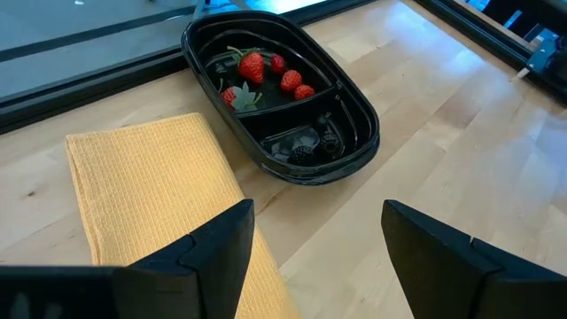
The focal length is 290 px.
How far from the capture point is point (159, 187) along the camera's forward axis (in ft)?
0.722

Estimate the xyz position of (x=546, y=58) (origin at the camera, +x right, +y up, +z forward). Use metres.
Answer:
(0.534, 0.214, 0.583)

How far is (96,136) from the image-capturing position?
9.11 inches

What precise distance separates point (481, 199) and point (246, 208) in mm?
355

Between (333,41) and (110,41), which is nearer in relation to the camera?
(333,41)

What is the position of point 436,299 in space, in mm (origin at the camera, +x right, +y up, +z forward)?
(37, -33, 70)

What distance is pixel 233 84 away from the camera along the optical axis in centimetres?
33.2

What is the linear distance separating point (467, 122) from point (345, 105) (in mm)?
236

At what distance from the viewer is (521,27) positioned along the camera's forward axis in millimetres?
804

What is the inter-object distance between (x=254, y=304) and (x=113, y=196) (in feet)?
0.413

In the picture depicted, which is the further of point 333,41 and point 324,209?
point 333,41

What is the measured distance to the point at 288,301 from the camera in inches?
8.15

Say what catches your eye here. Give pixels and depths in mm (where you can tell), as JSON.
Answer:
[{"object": "yellow cloth", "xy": [151, 195], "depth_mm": 213}, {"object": "black tupperware", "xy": [283, 97]}]

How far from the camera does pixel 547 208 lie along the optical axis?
37.1 centimetres

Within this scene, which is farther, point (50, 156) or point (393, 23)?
point (393, 23)

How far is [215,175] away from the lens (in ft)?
0.809

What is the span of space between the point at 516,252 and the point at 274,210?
278 mm

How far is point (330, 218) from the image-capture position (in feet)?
0.888
